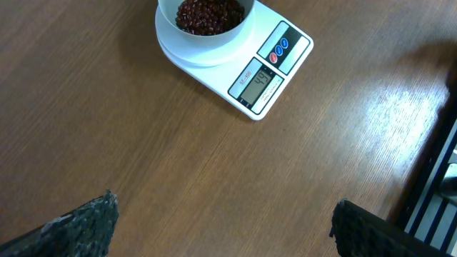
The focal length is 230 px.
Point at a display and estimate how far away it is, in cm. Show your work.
Location: (258, 85)
Opposite edges: (245, 101), (266, 73)
Size in pixels = √((266 − 245)² + (101 − 73)²) = 35 px
True size ≈ 5.1 cm
Depth = focal length × true size ÷ size in pixels = 230 × 5.1 ÷ 35 = 33.5 cm
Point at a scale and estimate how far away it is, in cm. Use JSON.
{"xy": [246, 68], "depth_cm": 33.0}
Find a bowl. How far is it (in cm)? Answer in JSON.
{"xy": [213, 39], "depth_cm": 27.8}
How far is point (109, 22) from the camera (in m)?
0.372
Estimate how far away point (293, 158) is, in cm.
32.8
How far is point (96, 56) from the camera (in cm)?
36.0
